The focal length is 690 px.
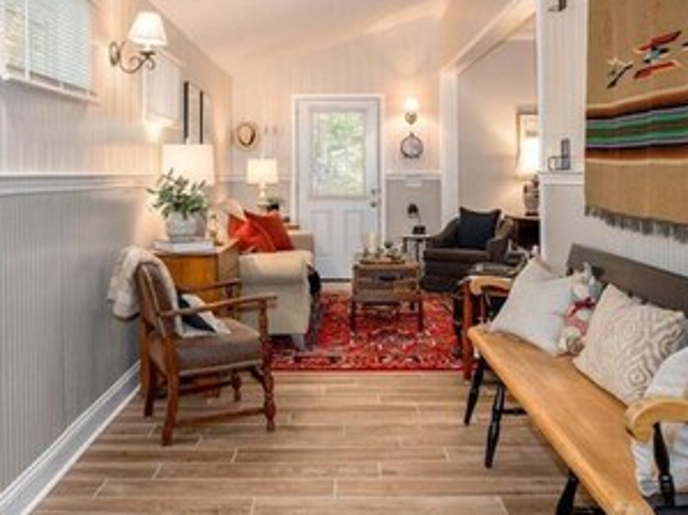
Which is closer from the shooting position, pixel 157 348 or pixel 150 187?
pixel 157 348

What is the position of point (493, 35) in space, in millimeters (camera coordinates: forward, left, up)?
(5407, -1160, 1755)

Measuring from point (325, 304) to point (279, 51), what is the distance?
3063 millimetres

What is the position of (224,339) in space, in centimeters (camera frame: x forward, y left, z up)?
(337, 60, -40)

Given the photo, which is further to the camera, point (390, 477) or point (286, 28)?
point (286, 28)

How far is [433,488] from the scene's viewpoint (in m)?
2.84

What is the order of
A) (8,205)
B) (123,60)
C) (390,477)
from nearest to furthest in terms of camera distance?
(8,205), (390,477), (123,60)

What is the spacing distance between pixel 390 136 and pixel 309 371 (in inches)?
171

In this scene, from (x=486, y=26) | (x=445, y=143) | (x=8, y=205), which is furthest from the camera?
(x=445, y=143)

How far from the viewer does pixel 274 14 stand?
5.94m

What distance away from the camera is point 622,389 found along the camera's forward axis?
90.2 inches

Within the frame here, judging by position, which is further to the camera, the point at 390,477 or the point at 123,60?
the point at 123,60

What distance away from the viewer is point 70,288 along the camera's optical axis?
3.11 m

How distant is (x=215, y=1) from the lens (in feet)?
16.3

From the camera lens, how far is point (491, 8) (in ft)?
16.8

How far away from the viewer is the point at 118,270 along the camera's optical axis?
3346 mm

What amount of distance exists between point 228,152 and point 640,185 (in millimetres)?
5944

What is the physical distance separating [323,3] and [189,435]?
409cm

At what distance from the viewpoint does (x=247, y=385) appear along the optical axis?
4166mm

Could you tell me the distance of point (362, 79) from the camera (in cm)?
808

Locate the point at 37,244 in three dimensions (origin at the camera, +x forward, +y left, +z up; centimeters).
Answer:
(275, 127, 5)

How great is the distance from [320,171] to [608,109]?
5529 mm

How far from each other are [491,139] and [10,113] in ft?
20.8
